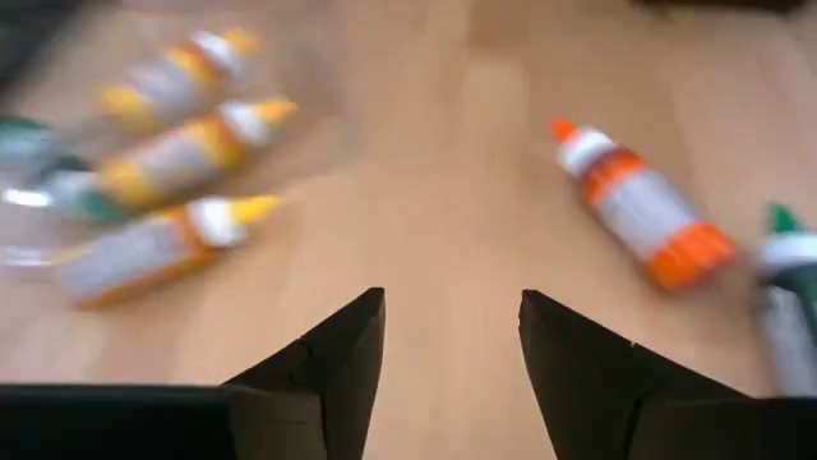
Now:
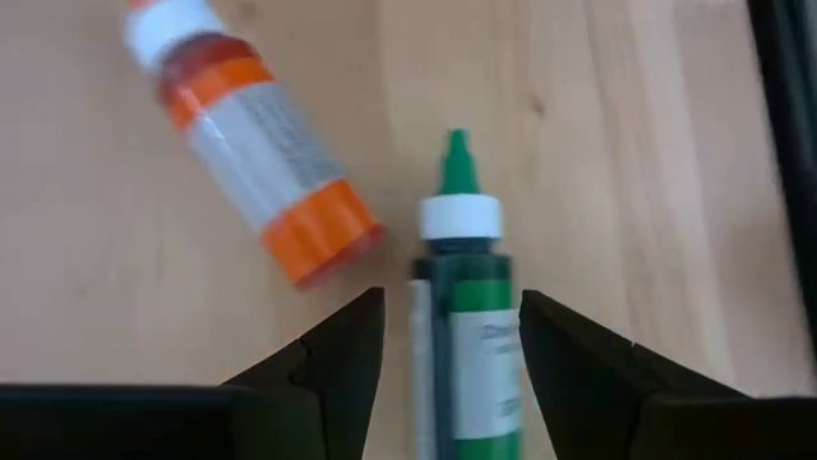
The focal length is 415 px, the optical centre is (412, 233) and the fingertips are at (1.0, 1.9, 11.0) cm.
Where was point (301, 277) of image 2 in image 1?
[682, 281]
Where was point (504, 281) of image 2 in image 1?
out of view
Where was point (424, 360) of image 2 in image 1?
[801, 347]
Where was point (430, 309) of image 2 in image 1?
[799, 309]
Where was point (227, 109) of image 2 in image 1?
[628, 184]
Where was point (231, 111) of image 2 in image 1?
[631, 185]
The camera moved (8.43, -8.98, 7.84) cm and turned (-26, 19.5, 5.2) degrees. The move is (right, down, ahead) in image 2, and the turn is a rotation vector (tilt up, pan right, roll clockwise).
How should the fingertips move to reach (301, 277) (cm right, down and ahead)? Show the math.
In image 1: (682, 281)
Lens distortion: small
Without the rotation = (682, 281) rotated by (26, -19.5, -5.2) degrees = (515, 75)
Parallax in x = 515 − 301 = 214 px
Pixels from centre = 515 − 412 = 103 px
Depth = (focal length × move right − pixels from centre × move ahead) ÷ parallax = (415 × 8.43 − 103 × 7.84) ÷ 214 = (3498.45 − 807.52) ÷ 214 = 2690.93 ÷ 214 = 12.6 cm
Right of the camera = (x − centre x) × depth ÷ focal length = (301 − 412) × 12.6 ÷ 415 = -3.4 cm
Down from the camera = (y − centre y) × depth ÷ focal length = (277 − 233) × 12.6 ÷ 415 = 1.3 cm
From the fingertips = (right, down, depth) − fingertips = (-3.4, 1.3, 12.6) − (1.0, 1.9, 11.0) = (-4.4, -0.6, 1.6) cm
Between the fingers? no
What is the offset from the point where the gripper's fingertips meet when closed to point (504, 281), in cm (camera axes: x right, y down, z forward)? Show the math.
In image 1: out of view, so can't triangulate
Depth ≈ 13.1 cm
Right of the camera = (x − centre x) × depth ÷ focal length = (504 − 412) × 13.1 ÷ 415 = 2.9 cm
Down from the camera = (y − centre y) × depth ÷ focal length = (281 − 233) × 13.1 ÷ 415 = 1.5 cm
From the fingertips = (right, down, depth) − fingertips = (2.9, 1.5, 13.1) − (1.0, 1.9, 11.0) = (1.9, -0.4, 2.1) cm
Between the fingers? no
